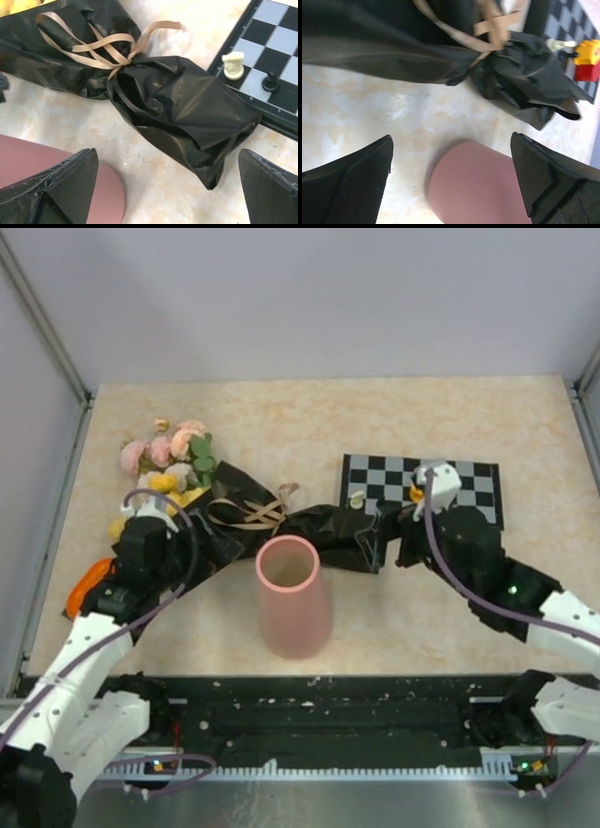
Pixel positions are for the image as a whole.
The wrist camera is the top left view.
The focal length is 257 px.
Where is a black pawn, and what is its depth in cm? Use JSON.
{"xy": [271, 82], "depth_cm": 30.4}
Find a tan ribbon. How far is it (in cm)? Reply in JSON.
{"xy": [115, 55], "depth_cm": 34.9}
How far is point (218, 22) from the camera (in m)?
0.41
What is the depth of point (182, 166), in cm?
34.3
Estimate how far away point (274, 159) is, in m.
0.32
